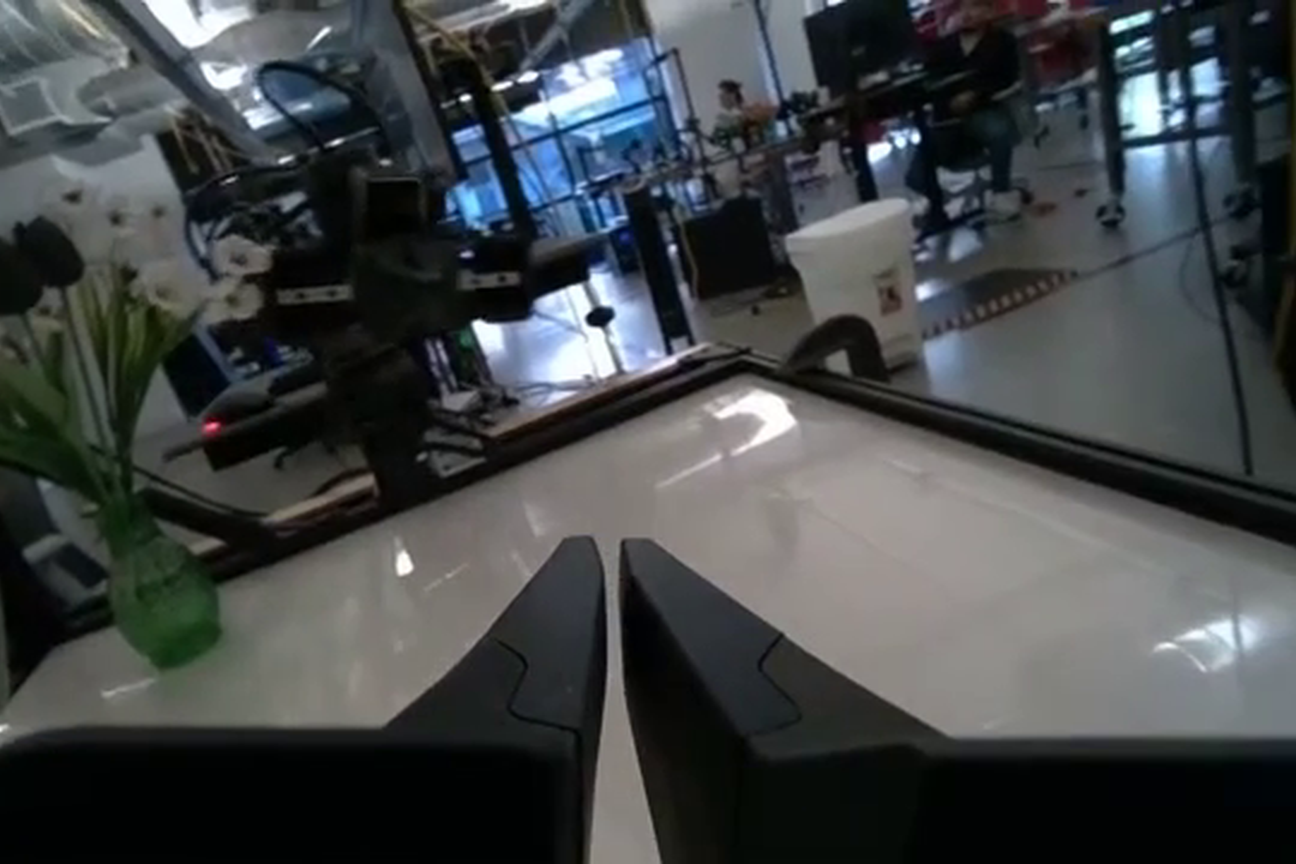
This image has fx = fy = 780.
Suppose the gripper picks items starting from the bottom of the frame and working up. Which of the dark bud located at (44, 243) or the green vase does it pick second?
The dark bud.
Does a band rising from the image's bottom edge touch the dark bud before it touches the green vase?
No.
